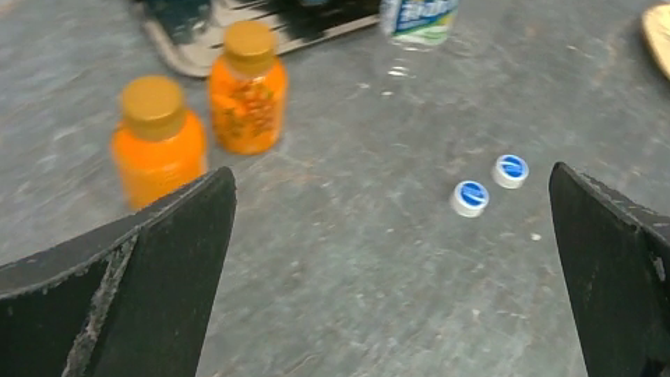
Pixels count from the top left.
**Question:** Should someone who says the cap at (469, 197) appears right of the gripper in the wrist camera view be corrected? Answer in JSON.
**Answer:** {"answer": "no"}

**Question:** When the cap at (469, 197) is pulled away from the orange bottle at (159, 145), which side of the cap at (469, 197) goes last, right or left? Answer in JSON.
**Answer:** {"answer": "left"}

